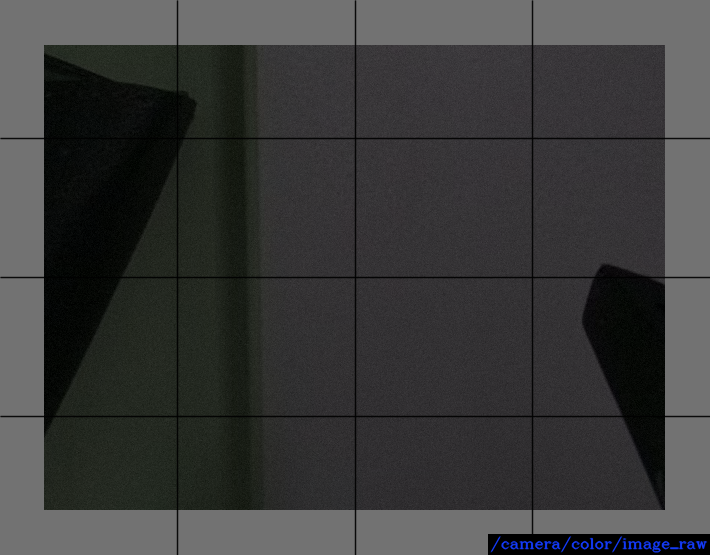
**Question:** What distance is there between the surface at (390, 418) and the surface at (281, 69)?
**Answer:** Between the surface at (390, 418) and the surface at (281, 69), the distance is 90 millimeters.

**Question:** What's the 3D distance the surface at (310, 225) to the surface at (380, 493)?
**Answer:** In the real scene, the surface at (310, 225) and the surface at (380, 493) are separated by 69 millimeters, point to point.

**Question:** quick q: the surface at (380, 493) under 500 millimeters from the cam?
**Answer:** Yes

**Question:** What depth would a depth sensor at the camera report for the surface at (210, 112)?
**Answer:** The surface at (210, 112) sits 228 millimeters from the camera.

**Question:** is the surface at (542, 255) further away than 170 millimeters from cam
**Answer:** Yes

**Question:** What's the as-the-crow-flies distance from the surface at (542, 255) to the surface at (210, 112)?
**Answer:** The distance separating the surface at (542, 255) and the surface at (210, 112) is roughly 90 millimeters.

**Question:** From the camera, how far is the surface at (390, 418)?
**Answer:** The z-distance from the camera to the surface at (390, 418) is 242 millimeters.

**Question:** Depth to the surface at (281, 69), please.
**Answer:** The surface at (281, 69) appears at a camera distance of 233 millimeters.

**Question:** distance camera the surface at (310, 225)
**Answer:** By my estimate, the surface at (310, 225) is 236 millimeters from the camera.

